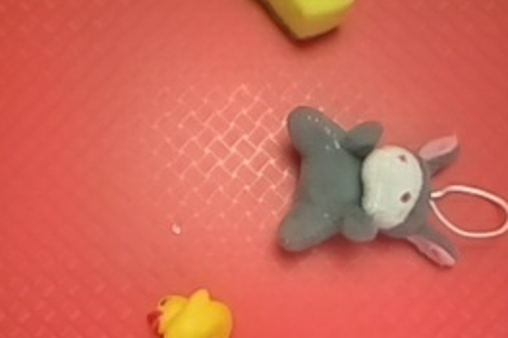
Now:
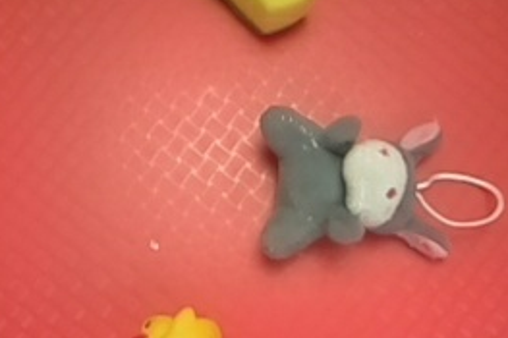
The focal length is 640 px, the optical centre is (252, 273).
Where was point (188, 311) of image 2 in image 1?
[202, 294]
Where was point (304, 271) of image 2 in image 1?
[316, 266]
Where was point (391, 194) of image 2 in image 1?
[405, 198]
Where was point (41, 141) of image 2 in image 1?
[78, 122]
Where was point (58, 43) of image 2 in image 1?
[103, 31]
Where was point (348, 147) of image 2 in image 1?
[369, 151]
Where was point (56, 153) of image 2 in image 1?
[92, 134]
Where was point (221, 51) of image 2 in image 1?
[255, 51]
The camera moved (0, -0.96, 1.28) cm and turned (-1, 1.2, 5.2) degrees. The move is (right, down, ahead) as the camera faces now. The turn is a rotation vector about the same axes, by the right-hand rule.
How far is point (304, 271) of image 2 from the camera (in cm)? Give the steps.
Match in image 1: (316, 266)
Lens distortion: small
With the camera's turn undone = (316, 266) rotated by (1, -1.2, -5.2) degrees = (301, 250)
Parallax in y = 250 - 271 = -21 px
Pixels from centre = 250 - 273 = -23 px
Depth = (focal length * move down - pixels from centre * move ahead) / parallax = (640 * (-0.96) - (-23) * 1.28) / (-21) = (-614.4 - (-29.44)) / (-21) = -584.96 / (-21) = 27.9 cm
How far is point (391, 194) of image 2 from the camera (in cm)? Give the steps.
Match in image 1: (405, 198)
Lens distortion: small
With the camera's turn undone = (405, 198) rotated by (1, -1.2, -5.2) degrees = (383, 174)
Parallax in y = 174 - 194 = -20 px
Pixels from centre = 174 - 273 = -99 px
Depth = (focal length * move down - pixels from centre * move ahead) / parallax = (640 * (-0.96) - (-99) * 1.28) / (-20) = (-614.4 - (-126.72)) / (-20) = -487.68 / (-20) = 24.4 cm
